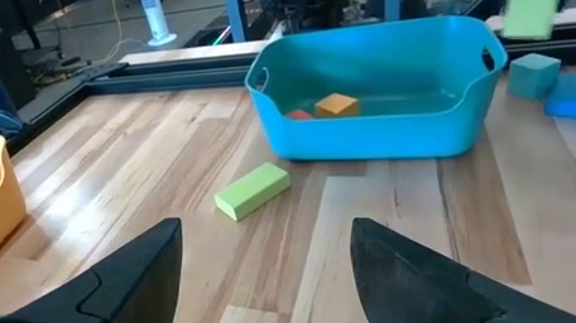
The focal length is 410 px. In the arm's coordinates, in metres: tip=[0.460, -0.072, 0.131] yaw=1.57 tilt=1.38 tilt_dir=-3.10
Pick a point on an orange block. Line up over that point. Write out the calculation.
Orange block: pixel (335, 104)
Going straight down, the gripper lands: below the image
Error right in the image: about 0.070 m
Error up in the image: about 0.293 m
Image right, in the arm's axes = (cos(yaw), sin(yaw)) = (cos(1.57), sin(1.57)) = (0.001, 1.000)
Image up, in the arm's axes = (-sin(yaw), cos(yaw)) = (-1.000, 0.001)
Move = error right * image right + error up * image up = 0.070 * (0.001, 1.000) + 0.293 * (-1.000, 0.001) = (-0.293, 0.070) m
New position = tip + move = (0.460, -0.072) + (-0.293, 0.070) = (0.167, -0.002) m
Length of the move = sqrt((-0.293)^2 + 0.070^2) = 0.301 m
Lined up to begin with (within 0.02 m)? 0.301 >= 0.02, so no
